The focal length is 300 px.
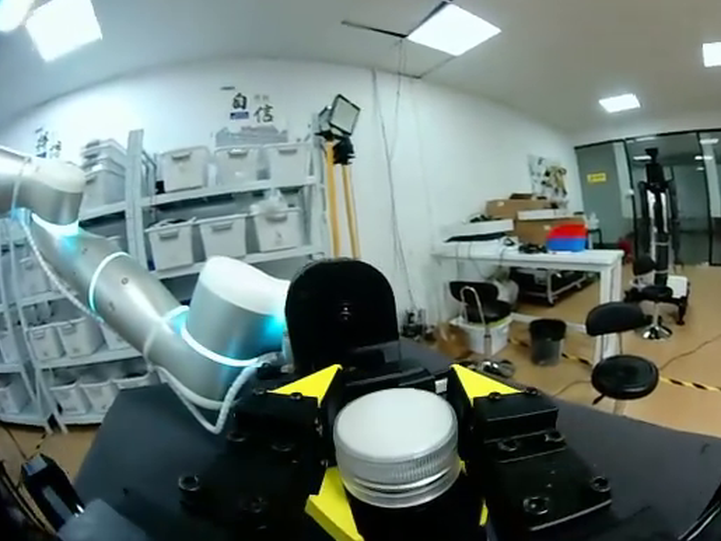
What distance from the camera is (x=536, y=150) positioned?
3.18 metres

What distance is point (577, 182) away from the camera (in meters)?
3.69

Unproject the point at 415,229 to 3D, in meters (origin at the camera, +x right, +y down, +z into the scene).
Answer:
(0.459, -0.352, 2.455)

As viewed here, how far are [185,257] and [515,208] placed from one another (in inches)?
111.59

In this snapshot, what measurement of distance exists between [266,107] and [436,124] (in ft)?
5.09

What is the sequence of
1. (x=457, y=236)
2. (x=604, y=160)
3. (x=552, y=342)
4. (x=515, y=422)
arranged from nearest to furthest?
(x=515, y=422) < (x=552, y=342) < (x=457, y=236) < (x=604, y=160)

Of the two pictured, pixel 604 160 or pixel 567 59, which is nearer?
pixel 567 59

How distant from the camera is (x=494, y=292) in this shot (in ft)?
4.71

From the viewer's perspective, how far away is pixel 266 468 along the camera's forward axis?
60 mm

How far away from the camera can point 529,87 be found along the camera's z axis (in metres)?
2.41

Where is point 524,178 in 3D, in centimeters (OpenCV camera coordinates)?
(196.0, -113.5, 306.2)

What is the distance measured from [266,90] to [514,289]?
2.84 meters

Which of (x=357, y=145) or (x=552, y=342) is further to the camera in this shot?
(x=357, y=145)

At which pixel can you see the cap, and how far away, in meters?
[395, 444], 0.073 meters

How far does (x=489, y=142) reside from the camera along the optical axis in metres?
2.78

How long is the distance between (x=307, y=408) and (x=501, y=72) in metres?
3.21

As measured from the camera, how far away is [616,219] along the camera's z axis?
329.9cm

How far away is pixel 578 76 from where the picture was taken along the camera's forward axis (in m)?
1.94
